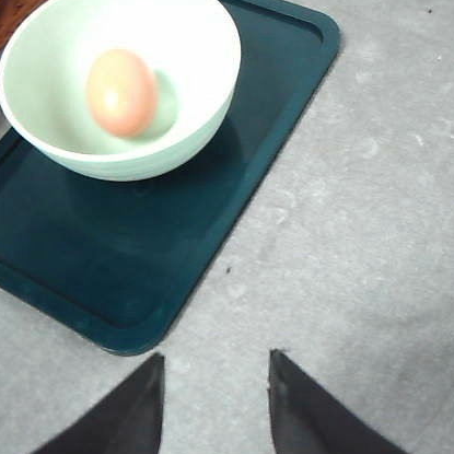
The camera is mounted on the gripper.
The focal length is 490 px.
**Question:** Find the true width of the egg near <121, 83>. (Unit: m) Digits only.
**Answer:** 0.041

**Question:** Need depth of the egg near <121, 83> from the camera. (Unit: m) Digits only.
**Answer:** 0.288

